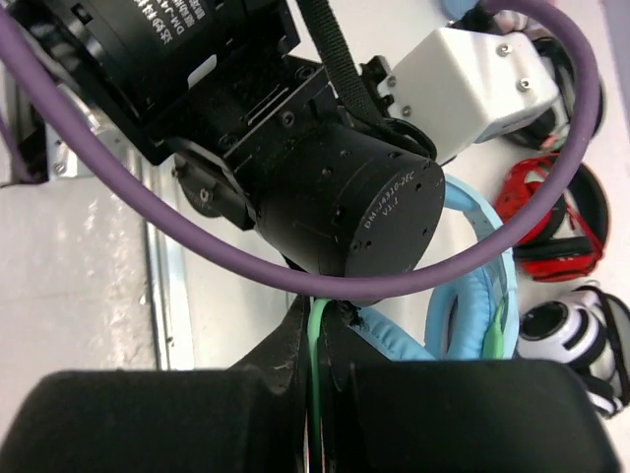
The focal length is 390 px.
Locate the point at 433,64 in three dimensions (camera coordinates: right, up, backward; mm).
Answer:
(55, 84, -186)

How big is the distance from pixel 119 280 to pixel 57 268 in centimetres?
6.3

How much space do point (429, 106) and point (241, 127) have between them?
0.109 meters

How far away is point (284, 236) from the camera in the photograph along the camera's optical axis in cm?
13.5

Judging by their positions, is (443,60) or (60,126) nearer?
(60,126)

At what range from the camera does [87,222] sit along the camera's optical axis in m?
0.419

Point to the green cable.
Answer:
(316, 330)

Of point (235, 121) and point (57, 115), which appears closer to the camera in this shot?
point (57, 115)

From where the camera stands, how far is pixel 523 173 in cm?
49.8

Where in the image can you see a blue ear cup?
[472, 296]

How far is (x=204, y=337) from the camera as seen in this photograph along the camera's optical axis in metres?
0.437

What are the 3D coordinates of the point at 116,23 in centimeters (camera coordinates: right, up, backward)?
(-5.6, 6.0, -10.6)

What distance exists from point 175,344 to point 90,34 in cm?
37.9

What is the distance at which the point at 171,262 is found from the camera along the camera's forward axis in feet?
1.438

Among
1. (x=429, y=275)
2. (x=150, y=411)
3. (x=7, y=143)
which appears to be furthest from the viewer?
(x=7, y=143)

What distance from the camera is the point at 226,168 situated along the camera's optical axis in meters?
0.132

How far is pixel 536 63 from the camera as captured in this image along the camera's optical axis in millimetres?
181

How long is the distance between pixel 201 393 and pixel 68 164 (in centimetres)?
47.4

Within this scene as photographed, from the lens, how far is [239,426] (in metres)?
0.031
